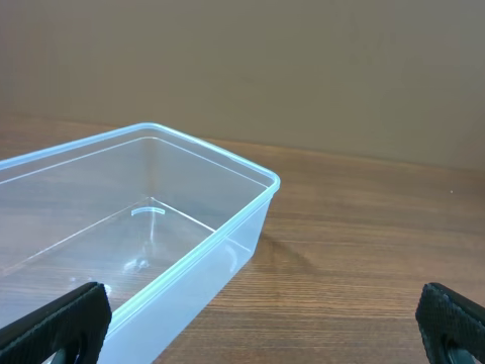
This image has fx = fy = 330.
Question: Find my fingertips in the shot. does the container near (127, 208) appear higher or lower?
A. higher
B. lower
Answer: A

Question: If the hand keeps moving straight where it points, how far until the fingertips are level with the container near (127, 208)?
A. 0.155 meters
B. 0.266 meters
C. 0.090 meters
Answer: B

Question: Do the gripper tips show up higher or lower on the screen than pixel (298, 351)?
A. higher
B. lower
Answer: A

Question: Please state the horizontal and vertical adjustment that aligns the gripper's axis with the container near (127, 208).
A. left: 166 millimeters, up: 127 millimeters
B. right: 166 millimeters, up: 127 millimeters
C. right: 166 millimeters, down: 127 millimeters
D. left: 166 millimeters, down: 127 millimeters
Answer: D

